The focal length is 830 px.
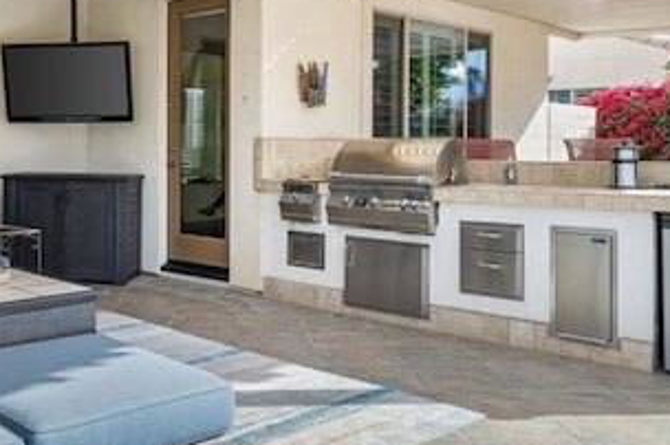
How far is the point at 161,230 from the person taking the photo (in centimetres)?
734

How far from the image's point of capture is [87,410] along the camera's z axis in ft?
7.77

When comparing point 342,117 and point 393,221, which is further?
point 342,117

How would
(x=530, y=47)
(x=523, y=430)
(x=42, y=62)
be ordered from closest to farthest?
(x=523, y=430) < (x=42, y=62) < (x=530, y=47)

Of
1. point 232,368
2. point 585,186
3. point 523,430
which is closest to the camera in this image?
point 523,430

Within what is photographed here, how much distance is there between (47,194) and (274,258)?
81.6 inches

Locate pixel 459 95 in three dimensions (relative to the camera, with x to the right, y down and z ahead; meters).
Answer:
(1.38, -1.45, 9.61)

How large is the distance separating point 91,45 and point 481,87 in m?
4.91

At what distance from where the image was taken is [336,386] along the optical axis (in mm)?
4245

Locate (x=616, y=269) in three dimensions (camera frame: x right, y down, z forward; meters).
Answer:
(1.52, 0.24, 4.91)

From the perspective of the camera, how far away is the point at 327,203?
6.15 m

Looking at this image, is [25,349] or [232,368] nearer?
[25,349]

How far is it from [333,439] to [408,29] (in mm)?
5764

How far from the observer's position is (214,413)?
266 centimetres

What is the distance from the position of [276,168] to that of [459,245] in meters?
1.76

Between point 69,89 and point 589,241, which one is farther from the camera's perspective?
point 69,89

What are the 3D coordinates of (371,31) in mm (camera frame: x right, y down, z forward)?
(330, -1785, 7727)

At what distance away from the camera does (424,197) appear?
5580mm

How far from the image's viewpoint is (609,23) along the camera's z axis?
11.1 meters

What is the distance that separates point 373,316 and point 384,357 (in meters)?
1.05

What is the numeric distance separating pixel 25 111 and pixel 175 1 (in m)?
1.65

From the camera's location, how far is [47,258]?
271 inches

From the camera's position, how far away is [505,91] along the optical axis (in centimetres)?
1045
